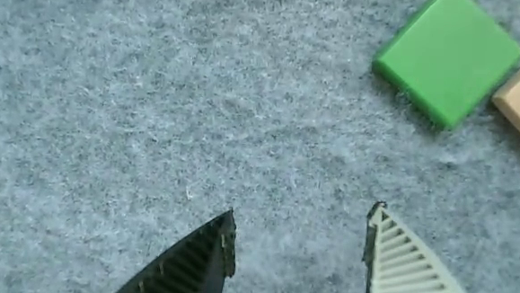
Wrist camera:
Looking at the green square at (447,50), how wide is it (m)?
Answer: 0.04 metres.
What's the distance from my viewpoint to the green square at (447,50) (m)?
Answer: 0.13 metres.
